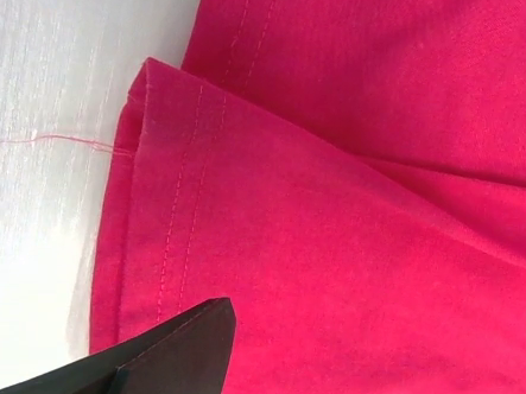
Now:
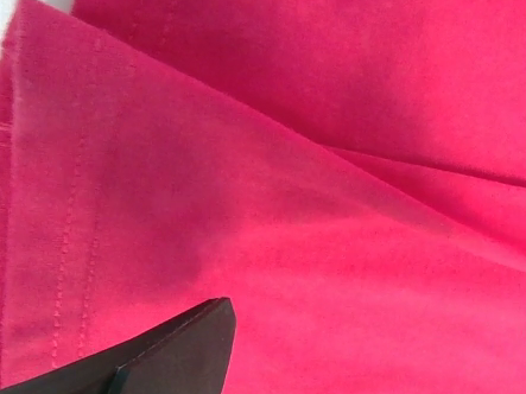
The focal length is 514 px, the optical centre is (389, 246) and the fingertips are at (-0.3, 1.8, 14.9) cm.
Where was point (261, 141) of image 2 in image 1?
[315, 158]
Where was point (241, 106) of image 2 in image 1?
[301, 130]
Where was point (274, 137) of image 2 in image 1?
[326, 154]
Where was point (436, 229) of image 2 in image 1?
[457, 232]
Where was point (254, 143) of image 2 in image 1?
[310, 159]
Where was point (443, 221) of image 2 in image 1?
[460, 224]
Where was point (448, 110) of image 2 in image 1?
[470, 127]
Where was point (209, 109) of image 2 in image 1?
[277, 134]
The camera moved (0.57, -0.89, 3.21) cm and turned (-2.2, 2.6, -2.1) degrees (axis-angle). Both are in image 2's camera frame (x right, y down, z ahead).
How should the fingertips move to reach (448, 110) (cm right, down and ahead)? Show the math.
Same point in image 1: (470, 127)
Lens distortion: small
With the camera's turn undone = (470, 127) rotated by (2.2, -2.6, 2.1) degrees = (452, 109)
Disparity in x = 452 − 448 = 4 px, too small to triangulate
Depth ≈ 17.2 cm
Right of the camera = (x − centre x) × depth ÷ focal length = (448 − 389) × 17.2 ÷ 514 = 2.0 cm
Down from the camera = (y − centre y) × depth ÷ focal length = (110 − 246) × 17.2 ÷ 514 = -4.6 cm
Offset = (right, down, depth) − fingertips = (2.0, -4.6, 17.2) − (-0.3, 1.8, 14.9) = (2.3, -6.4, 2.3) cm
Between the fingers? no
